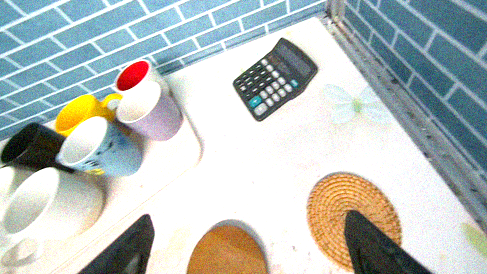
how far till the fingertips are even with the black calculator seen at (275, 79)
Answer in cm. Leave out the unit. 30.9
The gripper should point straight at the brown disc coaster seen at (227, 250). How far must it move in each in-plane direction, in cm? left 2.5, down 19.4
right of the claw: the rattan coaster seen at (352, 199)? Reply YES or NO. YES.
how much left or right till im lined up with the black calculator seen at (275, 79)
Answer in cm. right 6.2
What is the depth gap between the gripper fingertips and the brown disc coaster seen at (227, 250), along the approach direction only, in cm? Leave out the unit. 9.7
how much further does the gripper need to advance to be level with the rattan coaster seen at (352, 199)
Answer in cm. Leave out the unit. 12.4
